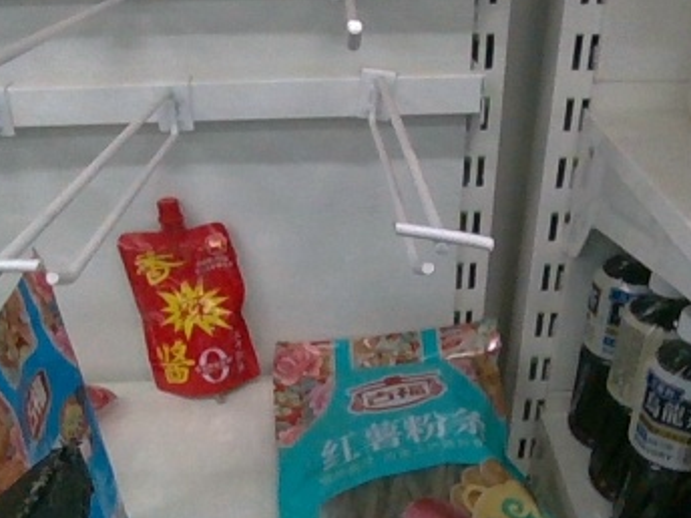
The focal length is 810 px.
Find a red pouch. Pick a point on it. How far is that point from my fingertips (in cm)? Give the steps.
Where the fingertips would meet: pixel (412, 484), depth ≈ 10.0 cm
Red pouch: pixel (185, 274), depth ≈ 68.5 cm
Forward = object depth - fingertip depth = 68.5 - 10.0 = 58.5 cm
Right of the fingertips ≈ -14.1 cm
Down from the fingertips ≈ -4.6 cm
Straight-line distance = √(forward² + right² + down²) = √(58.5² + (-14.1)² + (-4.6)²) = 60.4 cm
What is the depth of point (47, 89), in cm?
58.4
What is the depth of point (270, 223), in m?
0.682
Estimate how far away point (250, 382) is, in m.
0.741
